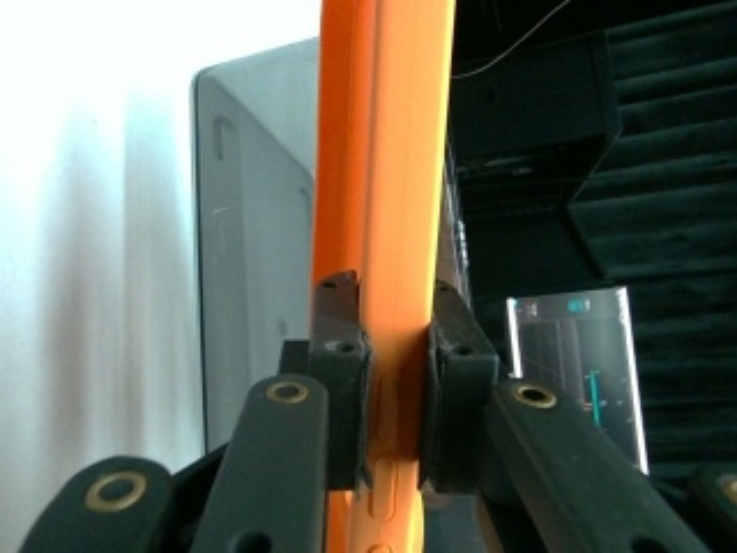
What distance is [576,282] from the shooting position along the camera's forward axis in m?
1.555

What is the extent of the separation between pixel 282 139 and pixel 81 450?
215 mm

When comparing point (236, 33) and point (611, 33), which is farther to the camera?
point (611, 33)

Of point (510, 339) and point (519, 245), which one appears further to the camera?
point (519, 245)

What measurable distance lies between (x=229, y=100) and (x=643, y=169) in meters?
1.948

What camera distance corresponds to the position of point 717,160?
181.1 cm

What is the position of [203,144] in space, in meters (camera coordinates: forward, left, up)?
(0.204, 0.069, 0.055)

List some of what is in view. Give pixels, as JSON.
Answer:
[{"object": "orange phone", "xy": [385, 173]}]

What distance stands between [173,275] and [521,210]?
5.629ft

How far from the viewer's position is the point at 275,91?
0.193 metres

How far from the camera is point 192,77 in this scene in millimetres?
205

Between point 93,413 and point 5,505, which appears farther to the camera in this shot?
point 93,413

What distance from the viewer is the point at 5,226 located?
4.35 inches

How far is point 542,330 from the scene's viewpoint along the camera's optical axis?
60.17 inches

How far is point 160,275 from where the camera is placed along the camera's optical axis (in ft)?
0.548

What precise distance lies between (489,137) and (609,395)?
0.825 meters

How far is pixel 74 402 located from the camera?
124 millimetres

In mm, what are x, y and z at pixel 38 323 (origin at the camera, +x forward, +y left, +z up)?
(116, 81, -12)
